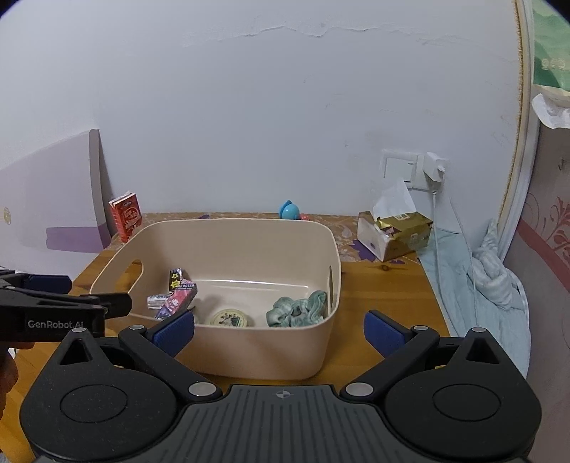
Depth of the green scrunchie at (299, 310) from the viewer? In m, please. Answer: 0.356 m
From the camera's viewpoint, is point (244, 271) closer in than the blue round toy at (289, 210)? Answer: yes
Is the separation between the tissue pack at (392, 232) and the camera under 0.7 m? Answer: yes
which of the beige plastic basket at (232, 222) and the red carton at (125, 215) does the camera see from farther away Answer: the red carton
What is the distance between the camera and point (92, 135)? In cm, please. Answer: 57.5 cm
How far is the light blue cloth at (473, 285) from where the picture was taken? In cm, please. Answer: 49.3 cm
